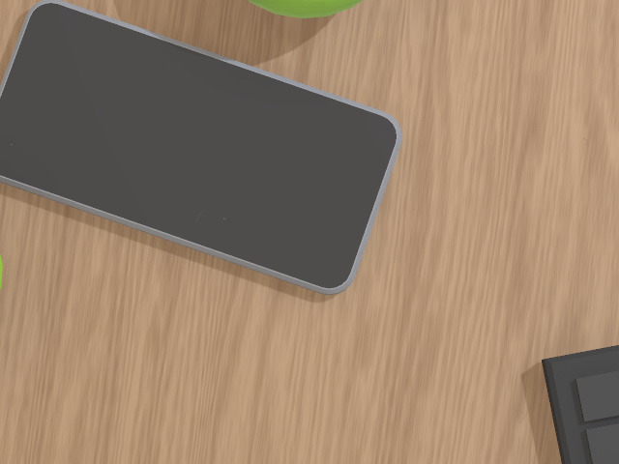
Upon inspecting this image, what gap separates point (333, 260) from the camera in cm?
80.0

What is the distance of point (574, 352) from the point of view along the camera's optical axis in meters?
0.81

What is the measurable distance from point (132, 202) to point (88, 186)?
0.02 meters

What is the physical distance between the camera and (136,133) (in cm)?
80.4

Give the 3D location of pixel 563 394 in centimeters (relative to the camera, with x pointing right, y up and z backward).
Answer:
(9.4, -6.0, -78.9)

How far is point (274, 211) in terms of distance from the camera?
802 millimetres

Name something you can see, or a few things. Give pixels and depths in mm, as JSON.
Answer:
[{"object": "phone", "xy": [192, 146], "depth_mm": 804}]

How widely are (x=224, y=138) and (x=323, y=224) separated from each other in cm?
5.0

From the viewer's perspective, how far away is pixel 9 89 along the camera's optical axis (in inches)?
31.74

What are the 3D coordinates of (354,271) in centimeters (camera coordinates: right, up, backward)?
(1.7, -1.5, -80.0)

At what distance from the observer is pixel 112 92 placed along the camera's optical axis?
2.645ft

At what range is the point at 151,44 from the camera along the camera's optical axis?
80.8 cm

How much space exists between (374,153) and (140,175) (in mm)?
89

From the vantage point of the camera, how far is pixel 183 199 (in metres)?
0.80

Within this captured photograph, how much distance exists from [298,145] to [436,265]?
69 millimetres
